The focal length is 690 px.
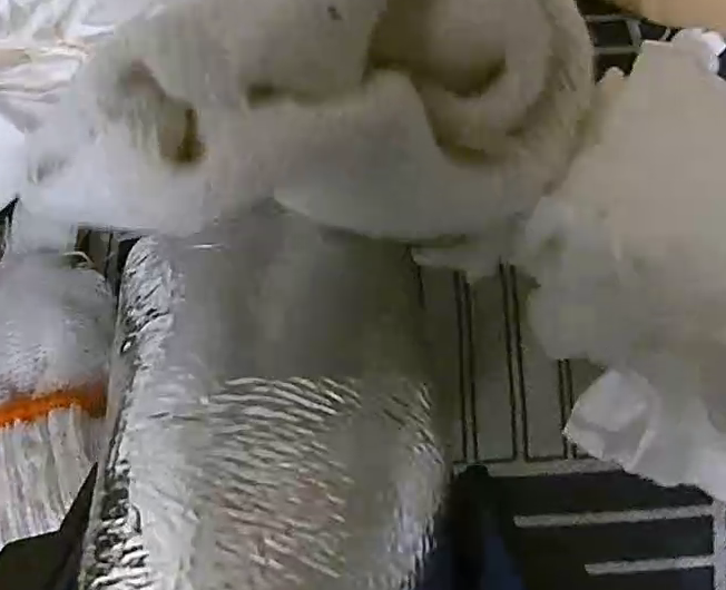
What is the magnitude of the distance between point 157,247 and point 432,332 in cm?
5.9

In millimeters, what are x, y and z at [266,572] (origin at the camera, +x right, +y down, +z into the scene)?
(-12, 36, 83)

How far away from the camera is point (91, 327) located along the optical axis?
15.1 centimetres

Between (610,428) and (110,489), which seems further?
(610,428)

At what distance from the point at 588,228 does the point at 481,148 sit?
21 millimetres

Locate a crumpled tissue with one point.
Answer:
[693,298]

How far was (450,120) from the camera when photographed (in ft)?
0.325

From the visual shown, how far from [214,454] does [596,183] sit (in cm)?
7.2

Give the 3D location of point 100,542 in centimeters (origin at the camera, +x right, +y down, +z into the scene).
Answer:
(-3.6, 3.5, 8.6)

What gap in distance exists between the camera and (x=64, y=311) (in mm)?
152

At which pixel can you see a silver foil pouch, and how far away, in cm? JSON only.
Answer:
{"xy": [281, 500], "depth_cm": 8.9}

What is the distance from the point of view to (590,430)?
0.384 ft

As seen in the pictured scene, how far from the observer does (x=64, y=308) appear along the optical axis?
0.152 meters

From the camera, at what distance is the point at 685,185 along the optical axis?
0.336 ft

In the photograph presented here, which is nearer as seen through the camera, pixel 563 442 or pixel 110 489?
pixel 110 489

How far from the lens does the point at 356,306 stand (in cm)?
10.7

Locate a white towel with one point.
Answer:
(346, 97)

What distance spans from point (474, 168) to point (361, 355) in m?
0.033

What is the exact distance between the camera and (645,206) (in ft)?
0.335
